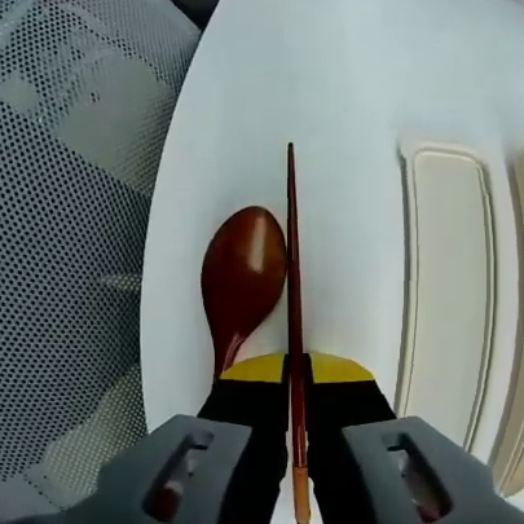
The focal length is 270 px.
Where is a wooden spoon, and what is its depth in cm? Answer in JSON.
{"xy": [243, 265], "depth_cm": 12.3}
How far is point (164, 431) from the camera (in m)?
0.050
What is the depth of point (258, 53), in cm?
16.7
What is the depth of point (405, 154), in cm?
14.0
